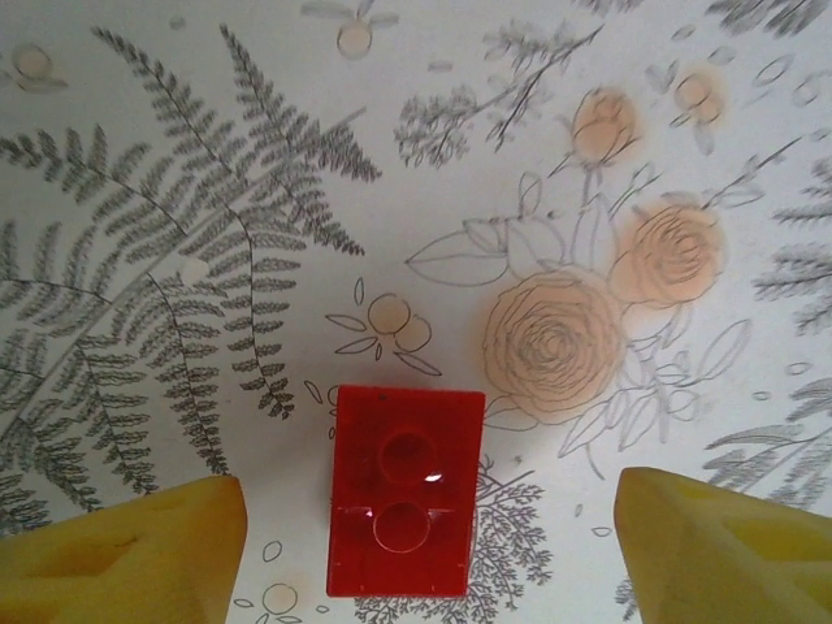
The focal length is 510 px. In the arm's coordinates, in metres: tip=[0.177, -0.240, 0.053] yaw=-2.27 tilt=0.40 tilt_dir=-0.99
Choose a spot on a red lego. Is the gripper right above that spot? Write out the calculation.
Red lego: at (406, 442)
Going straight down, the gripper lands at: (420, 465)
Gap right in the image ≈ -0.002 m
Gap up in the image ≈ 0.004 m
Image right, in the arm's axes = (cos(yaw), sin(yaw)) = (cos(-2.27), sin(-2.27)) = (-0.644, -0.765)
Image up, in the arm's axes = (-sin(yaw), cos(yaw)) = (0.765, -0.644)
Move = gap right * image right + gap up * image up = -0.002 * (-0.644, -0.765) + 0.004 * (0.765, -0.644) = (0.004, -0.001) m
New position = tip + move = (0.177, -0.240) + (0.004, -0.001) = (0.181, -0.241) m
Distance to move = sqrt(0.004^2 + (-0.001)^2) = 0.004 m
Lined up (within 0.02 m)? 0.004 < 0.02, so yes
